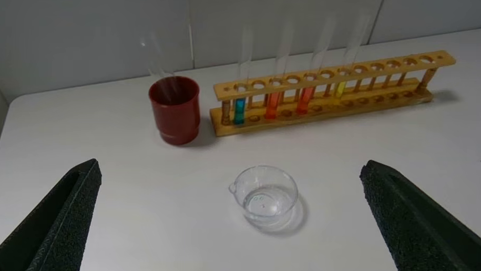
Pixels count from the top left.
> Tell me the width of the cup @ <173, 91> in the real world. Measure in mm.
Maybe 71 millimetres.
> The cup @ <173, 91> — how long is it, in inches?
4.3 inches end to end.
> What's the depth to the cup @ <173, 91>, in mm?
Close to 562 millimetres.
